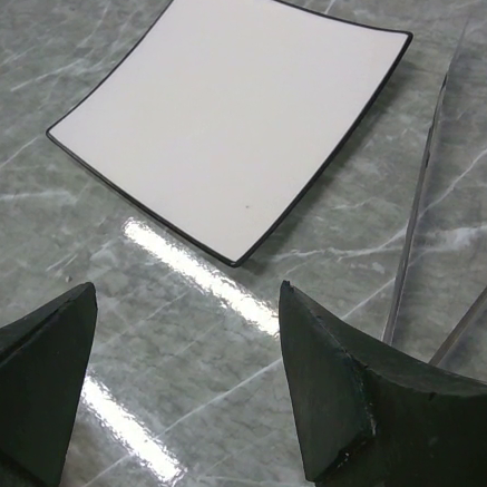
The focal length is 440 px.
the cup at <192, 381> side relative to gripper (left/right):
cup not visible
fingertip-to-white plate at <236, 123> lateral offset:
right: 3.2 cm
